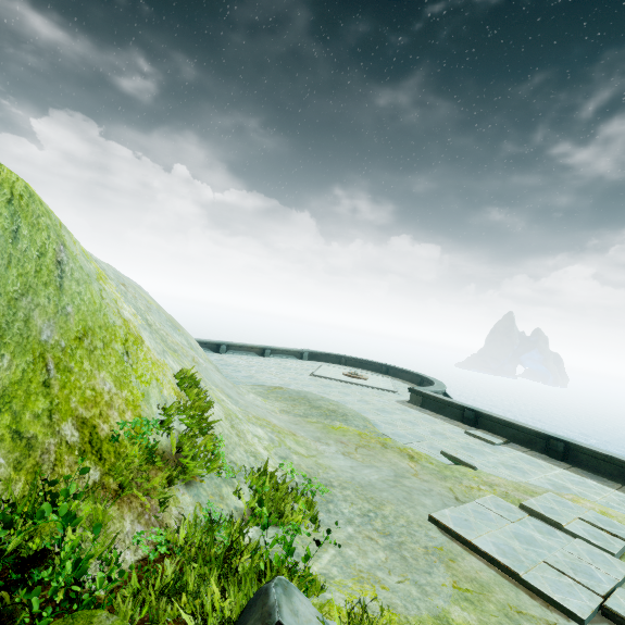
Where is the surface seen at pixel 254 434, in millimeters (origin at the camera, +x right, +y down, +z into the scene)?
(-1284, 2723, 7872)

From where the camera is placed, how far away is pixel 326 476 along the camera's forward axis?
24.8ft

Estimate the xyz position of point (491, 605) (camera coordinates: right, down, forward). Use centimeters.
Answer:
(238, 390, 474)

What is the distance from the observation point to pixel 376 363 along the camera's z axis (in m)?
30.3

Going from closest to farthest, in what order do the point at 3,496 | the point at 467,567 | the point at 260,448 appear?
the point at 3,496 → the point at 467,567 → the point at 260,448

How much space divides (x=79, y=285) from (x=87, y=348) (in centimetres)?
95

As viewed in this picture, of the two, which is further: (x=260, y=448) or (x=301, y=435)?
(x=301, y=435)

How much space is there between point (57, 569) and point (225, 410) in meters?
4.68

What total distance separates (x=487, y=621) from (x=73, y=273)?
711 cm

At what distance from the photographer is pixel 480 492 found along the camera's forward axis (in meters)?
8.21

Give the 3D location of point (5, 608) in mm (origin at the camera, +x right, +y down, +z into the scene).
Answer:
(-2350, 2268, 2755)

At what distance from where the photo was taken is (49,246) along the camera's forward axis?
472 centimetres

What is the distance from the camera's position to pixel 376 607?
13.3 feet

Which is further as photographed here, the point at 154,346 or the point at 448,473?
the point at 448,473

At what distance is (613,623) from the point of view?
487cm

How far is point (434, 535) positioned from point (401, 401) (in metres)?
14.2

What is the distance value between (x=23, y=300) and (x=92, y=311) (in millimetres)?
877

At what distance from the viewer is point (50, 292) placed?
4566 millimetres

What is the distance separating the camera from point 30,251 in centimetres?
448

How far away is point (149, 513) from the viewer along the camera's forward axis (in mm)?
4194

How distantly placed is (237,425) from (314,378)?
14811mm

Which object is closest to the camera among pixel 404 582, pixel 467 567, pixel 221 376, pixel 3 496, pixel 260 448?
pixel 3 496
